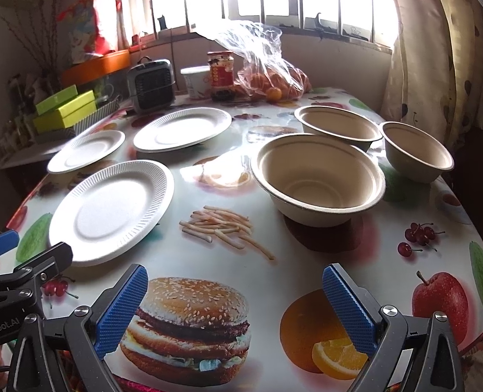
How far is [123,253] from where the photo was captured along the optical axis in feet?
0.559

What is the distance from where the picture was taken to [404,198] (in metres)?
0.211

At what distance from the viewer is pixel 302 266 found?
159 mm

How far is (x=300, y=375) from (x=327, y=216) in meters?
0.114

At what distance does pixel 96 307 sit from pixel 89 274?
125 millimetres

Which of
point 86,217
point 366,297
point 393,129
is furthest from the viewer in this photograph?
point 393,129

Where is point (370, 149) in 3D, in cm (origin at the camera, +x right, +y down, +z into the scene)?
(21.6, -7.9, 30.2)

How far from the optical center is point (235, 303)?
138 mm

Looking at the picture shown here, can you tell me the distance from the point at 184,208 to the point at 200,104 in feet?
1.253

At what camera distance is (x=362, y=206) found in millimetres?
142

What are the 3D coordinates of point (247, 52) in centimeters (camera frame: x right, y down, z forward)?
(1.9, -38.9, 47.9)

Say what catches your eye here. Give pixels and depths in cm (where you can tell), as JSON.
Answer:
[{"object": "curtain", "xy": [441, 56]}, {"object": "far-middle plate", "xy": [183, 129], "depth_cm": 36.1}]

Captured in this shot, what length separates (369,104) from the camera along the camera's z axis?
674mm

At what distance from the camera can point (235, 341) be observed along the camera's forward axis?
4.54 inches

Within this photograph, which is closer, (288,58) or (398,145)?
(398,145)

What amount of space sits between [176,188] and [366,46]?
83.7cm

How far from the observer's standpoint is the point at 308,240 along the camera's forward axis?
179 mm

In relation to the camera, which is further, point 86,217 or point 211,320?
point 86,217
